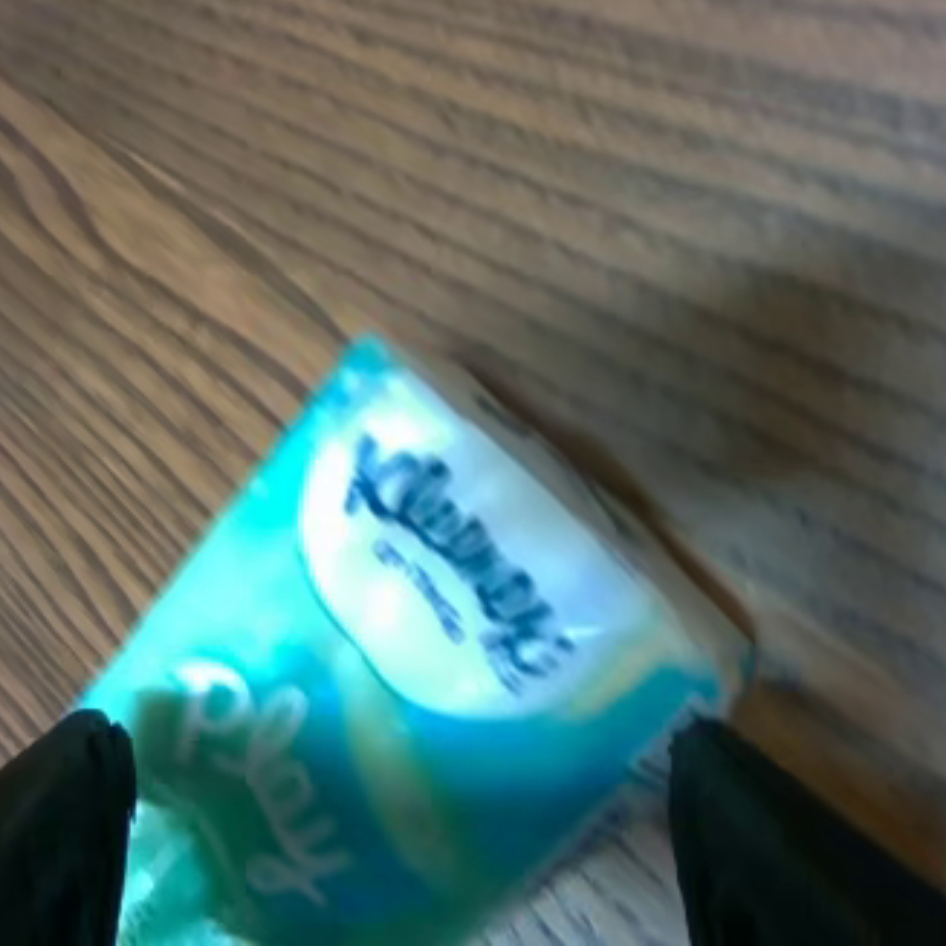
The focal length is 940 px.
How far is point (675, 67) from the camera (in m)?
0.116
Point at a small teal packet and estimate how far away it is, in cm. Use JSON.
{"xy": [420, 661], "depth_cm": 9.3}
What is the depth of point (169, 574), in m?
0.141
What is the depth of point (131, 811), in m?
0.096
